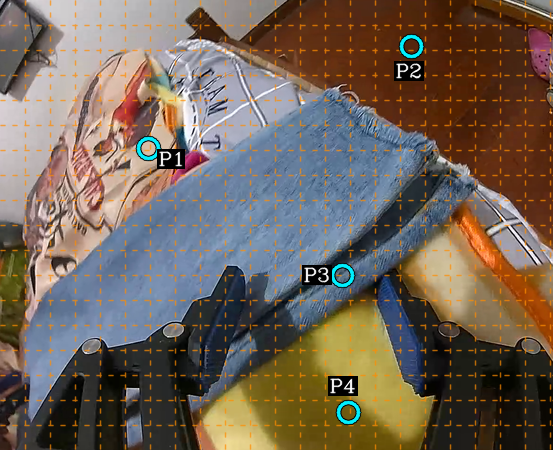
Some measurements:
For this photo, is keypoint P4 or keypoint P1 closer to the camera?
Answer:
keypoint P4
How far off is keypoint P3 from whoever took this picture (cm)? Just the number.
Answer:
11.3
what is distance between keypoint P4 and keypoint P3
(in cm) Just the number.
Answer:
5.6
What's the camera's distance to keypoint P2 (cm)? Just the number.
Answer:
79.8
